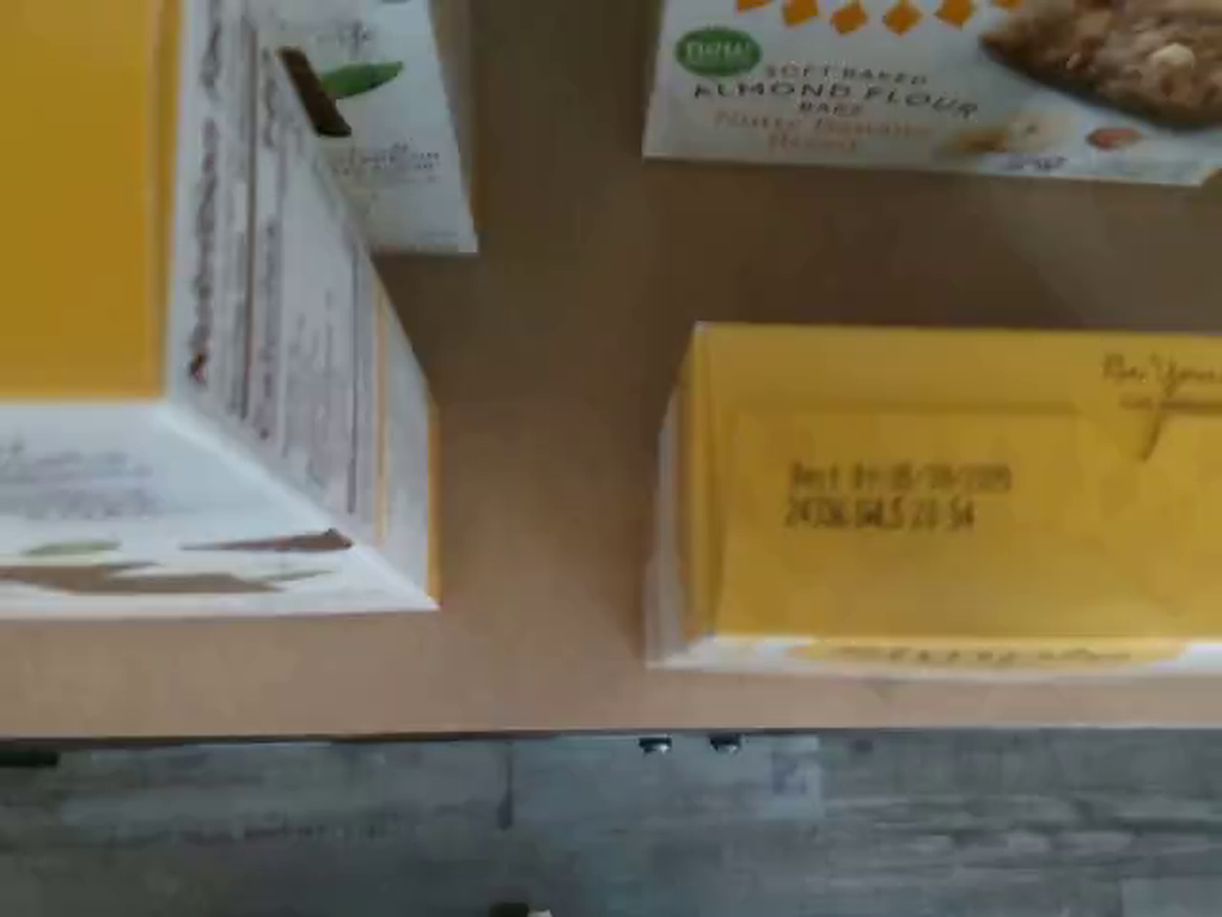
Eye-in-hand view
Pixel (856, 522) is 136 millimetres above the work surface.
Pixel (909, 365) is 134 millimetres above the work surface.
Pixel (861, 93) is 39 millimetres above the work surface.
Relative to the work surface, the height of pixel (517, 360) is 0 millimetres.
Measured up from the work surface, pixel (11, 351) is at 195 millimetres.
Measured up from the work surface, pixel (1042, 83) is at 47 millimetres.
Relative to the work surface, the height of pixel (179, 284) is 192 millimetres.
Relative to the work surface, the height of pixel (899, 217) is 0 millimetres.
